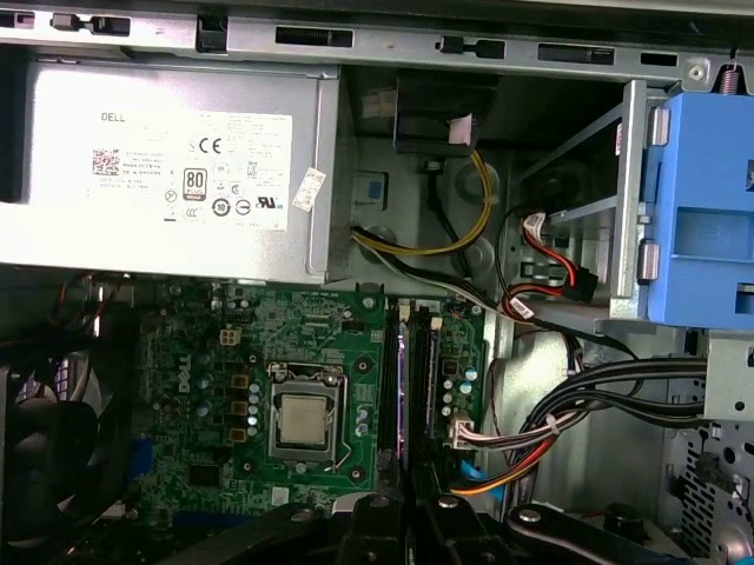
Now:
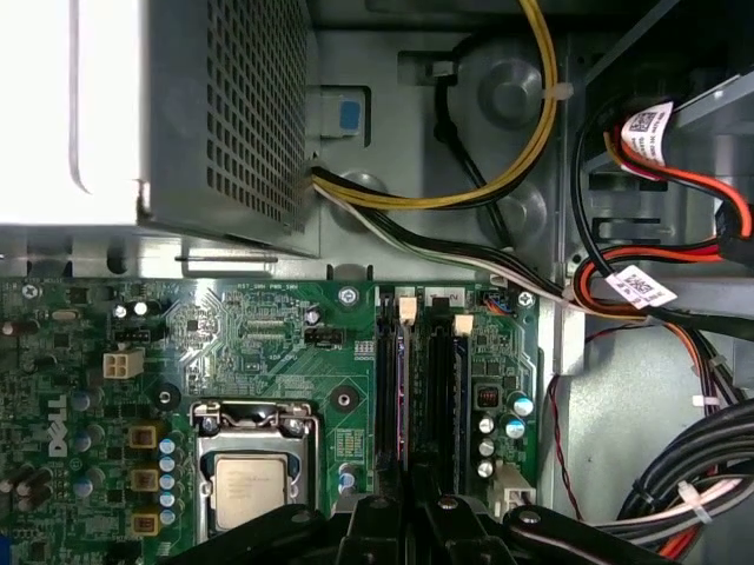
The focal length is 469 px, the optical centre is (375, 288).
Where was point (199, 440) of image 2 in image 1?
[273, 386]
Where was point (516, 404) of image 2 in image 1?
[467, 373]
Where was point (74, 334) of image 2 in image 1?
[198, 317]
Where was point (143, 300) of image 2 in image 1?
[243, 298]
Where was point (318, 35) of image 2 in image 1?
[358, 139]
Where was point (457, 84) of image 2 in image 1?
[442, 174]
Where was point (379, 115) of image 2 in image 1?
[393, 191]
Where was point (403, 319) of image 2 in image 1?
[401, 318]
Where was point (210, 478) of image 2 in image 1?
[278, 409]
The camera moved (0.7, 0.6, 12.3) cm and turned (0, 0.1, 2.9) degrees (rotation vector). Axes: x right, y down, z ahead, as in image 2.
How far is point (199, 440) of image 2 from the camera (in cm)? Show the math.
Same point in image 1: (273, 386)
Lens distortion: small
With the camera's turn undone = (273, 386) rotated by (0, -0.1, -2.9) degrees = (277, 391)
Disparity in x = 277 − 199 = 78 px
Pixels from centre = 277 − 375 = -98 px
Depth = (focal length × move right − pixels from centre × move ahead) ÷ disparity = (469 × 0.7 − (-98) × 12.3) ÷ 78 = (328.3 − (-1205.4)) ÷ 78 = 1533.7 ÷ 78 = 19.7 cm
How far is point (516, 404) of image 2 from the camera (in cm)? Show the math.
Same point in image 1: (467, 373)
Lens distortion: small
With the camera's turn undone = (467, 373) rotated by (0, -0.1, -2.9) degrees = (470, 368)
Disparity in x = 470 − 516 = -46 px
Pixels from centre = 470 − 375 = 95 px
Depth = (focal length × move right − pixels from centre × move ahead) ÷ disparity = (469 × 0.7 − 95 × 12.3) ÷ (-46) = (328.3 − 1168.5) ÷ (-46) = -840.2 ÷ (-46) = 18.3 cm
